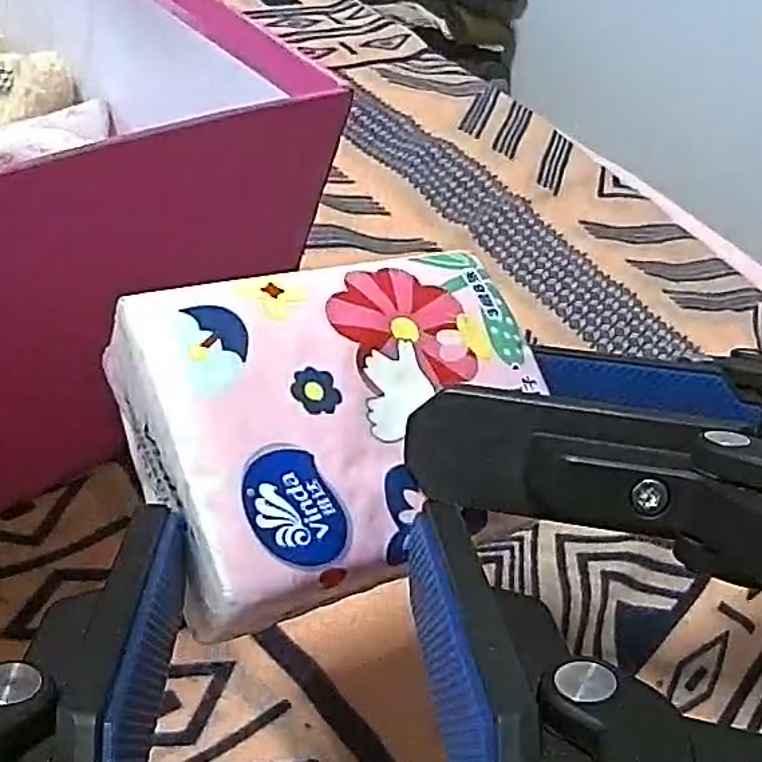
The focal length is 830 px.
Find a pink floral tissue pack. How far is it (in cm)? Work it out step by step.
Pixel: (264, 399)
Opposite edges: (289, 275), (390, 576)
Span in pixels = √((390 − 289)² + (576 − 275)²) = 317 px
Actual span ≈ 5.1 cm
Depth = focal length × actual span / span in pixels = 830 × 5.1 / 317 = 13.4 cm
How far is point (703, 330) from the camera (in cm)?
35.7
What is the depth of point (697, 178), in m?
1.403
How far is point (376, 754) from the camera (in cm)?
18.0
